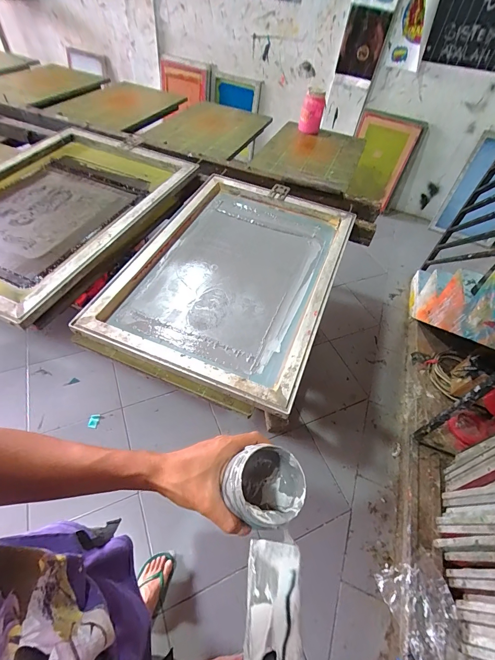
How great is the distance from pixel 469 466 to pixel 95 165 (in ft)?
5.642

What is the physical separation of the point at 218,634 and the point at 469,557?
878 millimetres

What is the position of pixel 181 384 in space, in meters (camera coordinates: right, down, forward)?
(-0.126, 0.105, 0.599)

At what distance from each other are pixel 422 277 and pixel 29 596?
2427mm

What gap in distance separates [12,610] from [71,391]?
4.956 feet

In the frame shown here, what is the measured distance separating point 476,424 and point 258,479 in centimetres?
161.4

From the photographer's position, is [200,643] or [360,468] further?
[360,468]

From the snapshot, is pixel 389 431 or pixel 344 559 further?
pixel 389 431

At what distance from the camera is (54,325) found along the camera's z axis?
65.23 inches

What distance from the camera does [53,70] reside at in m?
1.591

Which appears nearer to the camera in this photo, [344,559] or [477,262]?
[344,559]

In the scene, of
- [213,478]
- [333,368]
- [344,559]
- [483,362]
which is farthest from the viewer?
[333,368]

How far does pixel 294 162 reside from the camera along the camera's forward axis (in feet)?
4.398

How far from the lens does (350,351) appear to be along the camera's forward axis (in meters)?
1.851

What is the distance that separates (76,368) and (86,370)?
0.054m

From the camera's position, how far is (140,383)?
5.190 ft

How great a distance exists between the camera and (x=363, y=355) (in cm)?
184.8

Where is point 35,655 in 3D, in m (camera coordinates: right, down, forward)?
(-0.145, 0.223, 0.213)

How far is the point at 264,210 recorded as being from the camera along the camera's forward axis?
94.6 cm

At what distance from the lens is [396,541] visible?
1276mm

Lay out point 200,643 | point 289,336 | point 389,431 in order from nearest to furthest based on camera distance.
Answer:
1. point 289,336
2. point 200,643
3. point 389,431

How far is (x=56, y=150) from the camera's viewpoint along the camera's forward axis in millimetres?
1020

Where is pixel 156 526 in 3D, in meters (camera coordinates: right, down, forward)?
(-0.362, 0.779, 1.235)
